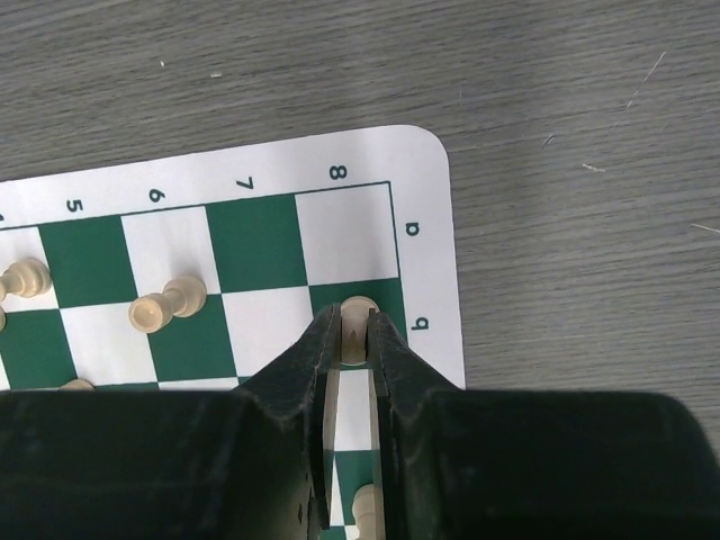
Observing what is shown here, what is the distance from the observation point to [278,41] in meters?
0.161

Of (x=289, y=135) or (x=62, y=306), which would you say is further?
(x=62, y=306)

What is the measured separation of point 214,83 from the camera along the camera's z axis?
16.6cm

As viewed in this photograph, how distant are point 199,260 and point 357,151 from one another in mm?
77

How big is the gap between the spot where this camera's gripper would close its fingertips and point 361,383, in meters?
0.044

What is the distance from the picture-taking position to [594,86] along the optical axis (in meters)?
0.152

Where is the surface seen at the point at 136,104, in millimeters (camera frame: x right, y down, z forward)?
(-88, -65, 171)

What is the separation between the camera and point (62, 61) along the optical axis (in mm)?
171

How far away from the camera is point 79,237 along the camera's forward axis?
18.3 centimetres

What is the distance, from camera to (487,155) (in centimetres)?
16.1

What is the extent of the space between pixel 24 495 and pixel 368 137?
150 mm

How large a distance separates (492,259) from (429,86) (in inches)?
2.67

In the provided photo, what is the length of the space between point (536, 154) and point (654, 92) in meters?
0.044

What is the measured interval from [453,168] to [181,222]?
0.358 feet

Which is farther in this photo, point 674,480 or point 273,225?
point 273,225

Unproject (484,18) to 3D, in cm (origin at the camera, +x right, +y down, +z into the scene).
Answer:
(4.3, -8.7, 15.2)

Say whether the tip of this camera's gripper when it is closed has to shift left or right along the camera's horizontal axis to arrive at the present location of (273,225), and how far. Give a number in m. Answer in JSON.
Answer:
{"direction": "left", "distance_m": 0.032}

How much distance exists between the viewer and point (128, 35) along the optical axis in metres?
0.166

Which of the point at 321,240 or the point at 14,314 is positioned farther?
the point at 14,314

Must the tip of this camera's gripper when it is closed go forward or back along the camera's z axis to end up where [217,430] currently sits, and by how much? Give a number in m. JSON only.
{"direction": "back", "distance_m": 0.114}

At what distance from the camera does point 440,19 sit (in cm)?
15.4

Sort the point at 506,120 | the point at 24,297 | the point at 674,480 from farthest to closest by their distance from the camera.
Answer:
1. the point at 24,297
2. the point at 506,120
3. the point at 674,480

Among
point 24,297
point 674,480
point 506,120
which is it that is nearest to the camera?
point 674,480

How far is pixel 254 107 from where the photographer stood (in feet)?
0.545

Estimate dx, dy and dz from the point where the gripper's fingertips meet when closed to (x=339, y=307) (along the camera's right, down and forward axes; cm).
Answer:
(-0.5, -0.5, 0.1)

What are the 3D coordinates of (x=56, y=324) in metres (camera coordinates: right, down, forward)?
(-0.134, 0.024, 0.192)

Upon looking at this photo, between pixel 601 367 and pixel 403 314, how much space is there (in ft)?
0.264
